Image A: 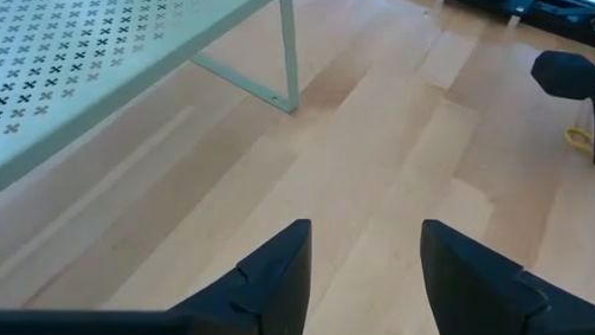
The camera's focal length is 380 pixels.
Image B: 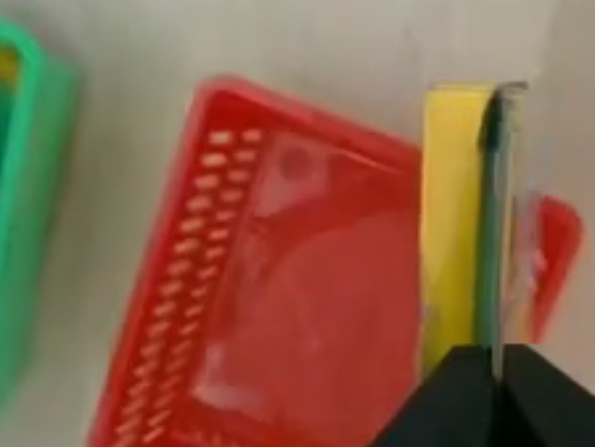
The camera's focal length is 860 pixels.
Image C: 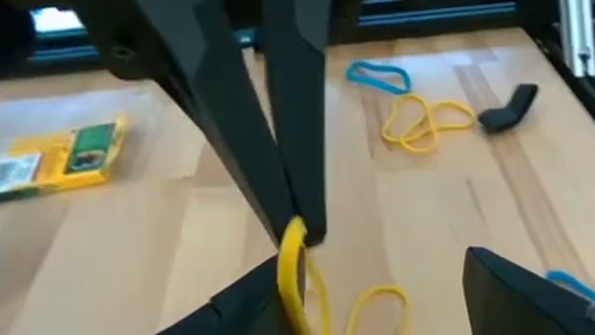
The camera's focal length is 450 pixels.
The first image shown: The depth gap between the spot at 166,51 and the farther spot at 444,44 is 24.2 centimetres.
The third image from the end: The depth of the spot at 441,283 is 8.7 centimetres.
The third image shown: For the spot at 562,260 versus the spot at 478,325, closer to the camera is the spot at 478,325.
